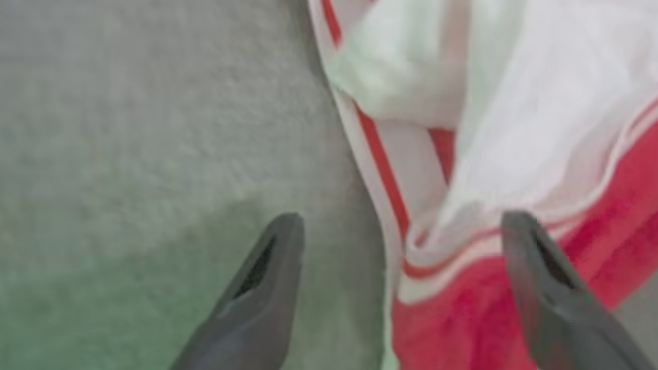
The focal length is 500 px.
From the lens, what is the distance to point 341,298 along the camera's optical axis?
0.137 m

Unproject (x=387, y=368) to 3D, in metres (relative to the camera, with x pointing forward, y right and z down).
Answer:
(0.137, 0.016, 0.049)

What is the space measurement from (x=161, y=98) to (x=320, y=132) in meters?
0.040

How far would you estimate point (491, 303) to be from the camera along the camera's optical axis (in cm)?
12.8

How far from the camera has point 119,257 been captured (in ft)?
0.394

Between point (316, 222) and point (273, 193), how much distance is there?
0.54 inches

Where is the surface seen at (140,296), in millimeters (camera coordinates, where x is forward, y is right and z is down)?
(121, -41, 25)

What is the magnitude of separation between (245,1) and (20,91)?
5.6 cm

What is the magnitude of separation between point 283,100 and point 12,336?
0.078 meters

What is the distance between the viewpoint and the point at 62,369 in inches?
4.52

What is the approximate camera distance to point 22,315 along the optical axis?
0.373 ft

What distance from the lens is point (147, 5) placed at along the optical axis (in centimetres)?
12.9

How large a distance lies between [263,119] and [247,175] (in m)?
0.015

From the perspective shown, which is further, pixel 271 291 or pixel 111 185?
pixel 111 185

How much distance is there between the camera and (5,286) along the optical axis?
113 mm

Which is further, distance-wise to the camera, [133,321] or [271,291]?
[133,321]

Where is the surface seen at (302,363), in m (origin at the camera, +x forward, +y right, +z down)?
(0.132, -0.006, 0.045)

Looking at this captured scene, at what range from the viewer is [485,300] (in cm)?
12.8

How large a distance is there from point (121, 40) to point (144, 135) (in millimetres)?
24

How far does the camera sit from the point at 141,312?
0.121 m
